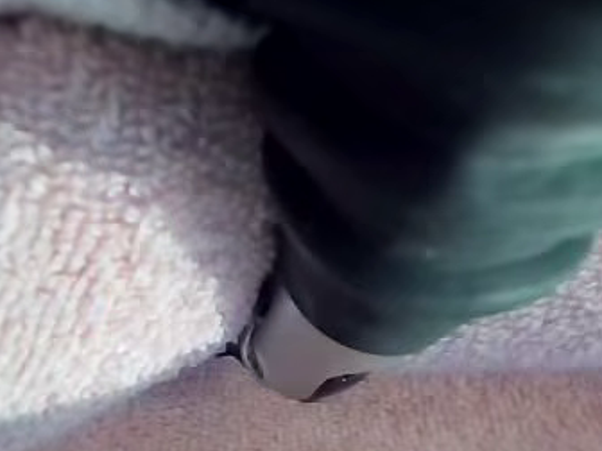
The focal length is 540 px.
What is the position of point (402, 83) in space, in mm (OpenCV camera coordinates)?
(10, -15, 60)

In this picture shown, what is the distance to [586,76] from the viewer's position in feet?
0.195

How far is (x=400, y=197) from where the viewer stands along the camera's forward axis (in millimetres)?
69

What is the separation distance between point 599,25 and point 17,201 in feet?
0.231

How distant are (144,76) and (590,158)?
0.193ft

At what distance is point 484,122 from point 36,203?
58 millimetres

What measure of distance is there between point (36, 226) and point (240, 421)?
0.053 m

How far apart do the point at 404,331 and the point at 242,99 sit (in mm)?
40

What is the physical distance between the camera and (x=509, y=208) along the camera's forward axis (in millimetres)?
74

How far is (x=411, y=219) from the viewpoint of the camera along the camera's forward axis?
0.072 m

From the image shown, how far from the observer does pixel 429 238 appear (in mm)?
74

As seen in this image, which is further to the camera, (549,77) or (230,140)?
(230,140)

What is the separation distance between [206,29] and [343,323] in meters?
0.045

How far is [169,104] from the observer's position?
79mm

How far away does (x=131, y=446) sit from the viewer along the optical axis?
0.096 m

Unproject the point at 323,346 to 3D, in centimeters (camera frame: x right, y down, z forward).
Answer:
(0.3, 1.7, 7.8)

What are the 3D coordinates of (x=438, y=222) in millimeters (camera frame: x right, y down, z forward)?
(17, 0, 72)

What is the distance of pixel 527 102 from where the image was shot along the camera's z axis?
0.195 feet

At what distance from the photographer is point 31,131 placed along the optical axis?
7.3cm

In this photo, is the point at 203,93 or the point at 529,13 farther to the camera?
the point at 203,93

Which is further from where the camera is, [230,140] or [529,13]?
[230,140]
